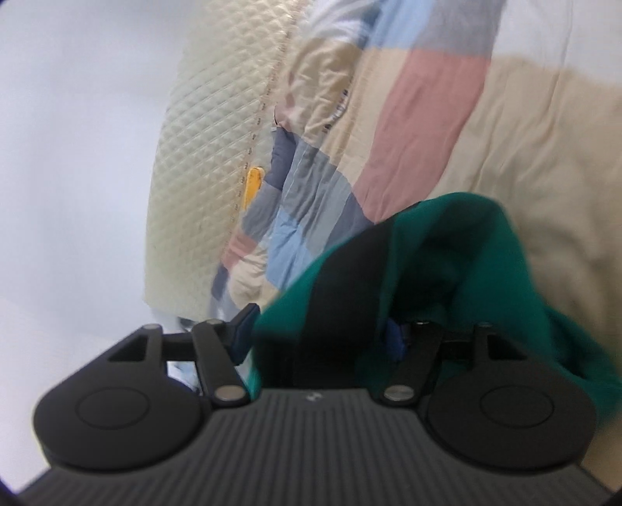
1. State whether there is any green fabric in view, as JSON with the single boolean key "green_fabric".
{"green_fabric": true}
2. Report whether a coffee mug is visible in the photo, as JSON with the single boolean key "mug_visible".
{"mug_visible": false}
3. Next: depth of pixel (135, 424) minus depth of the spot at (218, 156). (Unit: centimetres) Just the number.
-92.0
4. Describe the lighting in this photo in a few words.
Soft, fairly dim indoor light
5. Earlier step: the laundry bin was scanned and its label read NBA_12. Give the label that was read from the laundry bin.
NBA_12
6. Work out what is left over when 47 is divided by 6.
The remainder when 47 is divided by 6 is 5.
